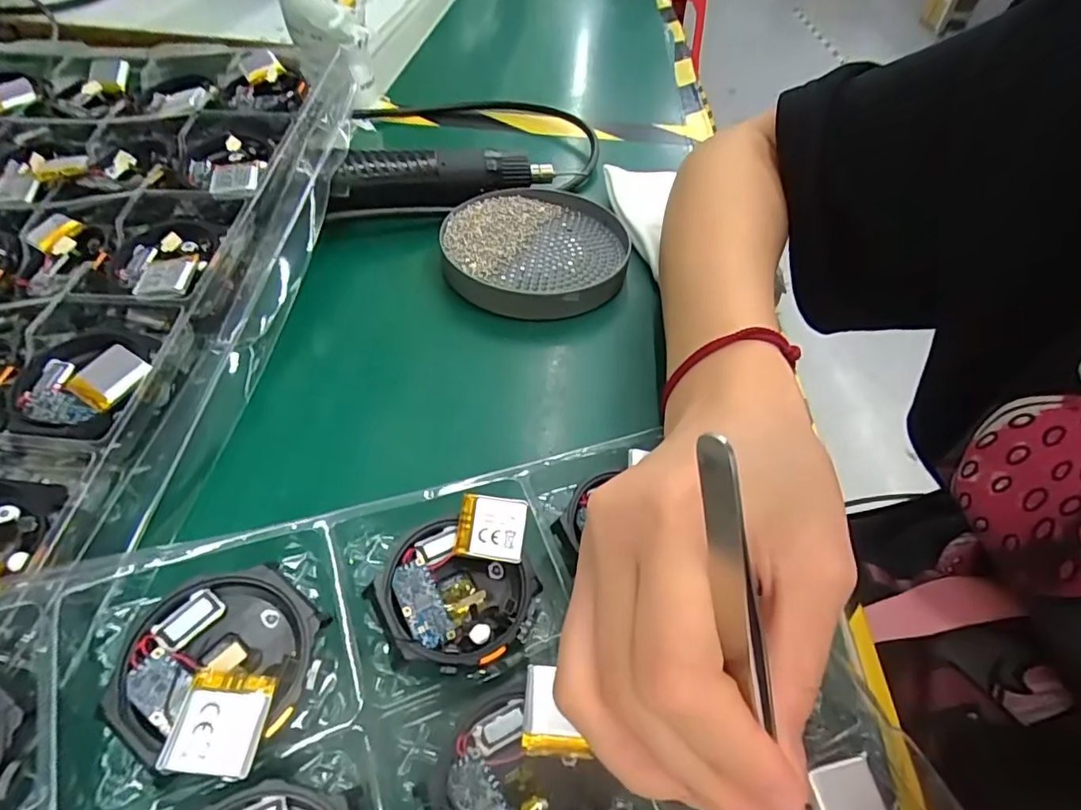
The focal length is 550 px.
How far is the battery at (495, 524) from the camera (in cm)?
19.2
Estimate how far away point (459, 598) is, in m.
0.176
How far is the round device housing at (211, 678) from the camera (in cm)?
15.7
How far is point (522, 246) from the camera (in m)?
0.333
